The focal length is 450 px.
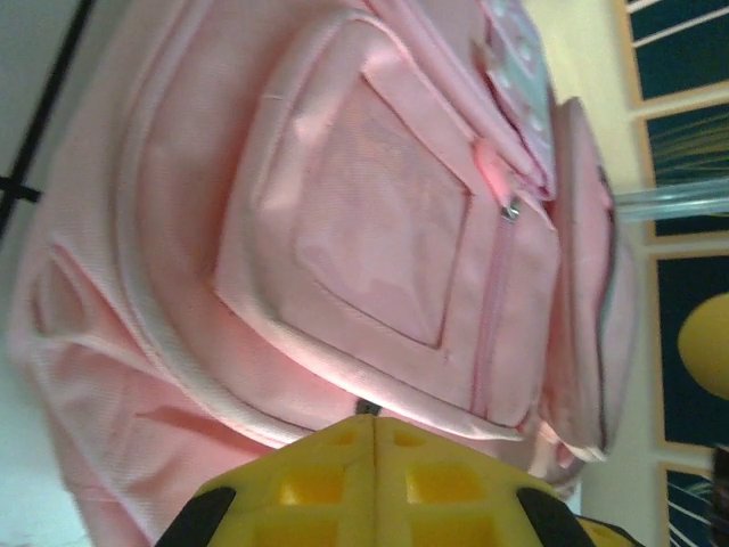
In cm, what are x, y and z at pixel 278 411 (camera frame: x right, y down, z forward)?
(-2.3, 3.7, 12.2)

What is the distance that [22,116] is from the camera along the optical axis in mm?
127

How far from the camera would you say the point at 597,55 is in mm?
542

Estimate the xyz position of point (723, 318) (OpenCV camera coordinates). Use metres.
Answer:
(0.583, 0.068, 0.719)

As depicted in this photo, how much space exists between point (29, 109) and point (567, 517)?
0.162 m

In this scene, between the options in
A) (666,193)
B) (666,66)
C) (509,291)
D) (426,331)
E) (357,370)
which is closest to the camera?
(357,370)

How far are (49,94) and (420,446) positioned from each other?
0.471ft

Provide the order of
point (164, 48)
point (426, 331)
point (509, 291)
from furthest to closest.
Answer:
1. point (509, 291)
2. point (426, 331)
3. point (164, 48)

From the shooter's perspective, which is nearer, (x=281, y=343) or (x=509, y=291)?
(x=281, y=343)

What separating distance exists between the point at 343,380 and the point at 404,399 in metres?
0.027

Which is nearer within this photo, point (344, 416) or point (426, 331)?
point (344, 416)

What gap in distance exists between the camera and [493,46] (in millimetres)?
223

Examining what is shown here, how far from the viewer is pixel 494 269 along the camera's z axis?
0.195m

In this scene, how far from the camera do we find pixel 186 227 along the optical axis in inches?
4.35

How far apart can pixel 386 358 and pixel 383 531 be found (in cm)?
9.0

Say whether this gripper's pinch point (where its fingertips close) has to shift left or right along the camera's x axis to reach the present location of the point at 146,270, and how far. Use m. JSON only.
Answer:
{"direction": "left", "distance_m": 0.050}

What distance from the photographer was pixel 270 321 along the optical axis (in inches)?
4.46

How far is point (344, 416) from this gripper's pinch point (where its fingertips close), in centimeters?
4.6

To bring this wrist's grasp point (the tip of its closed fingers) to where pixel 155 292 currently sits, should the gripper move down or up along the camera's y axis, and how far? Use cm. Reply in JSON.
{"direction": "up", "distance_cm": 3.0}

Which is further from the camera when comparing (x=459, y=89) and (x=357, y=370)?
(x=459, y=89)

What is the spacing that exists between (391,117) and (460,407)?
0.108m

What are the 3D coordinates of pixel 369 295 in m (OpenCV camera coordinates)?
(0.002, 0.006, 0.146)

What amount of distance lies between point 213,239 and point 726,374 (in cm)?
85.5

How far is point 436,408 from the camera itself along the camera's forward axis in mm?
155

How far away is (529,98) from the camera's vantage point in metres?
0.239

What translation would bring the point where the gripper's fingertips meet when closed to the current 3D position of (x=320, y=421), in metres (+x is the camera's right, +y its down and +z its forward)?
(-0.014, 0.008, 0.038)

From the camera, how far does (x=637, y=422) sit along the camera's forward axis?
2.415 feet
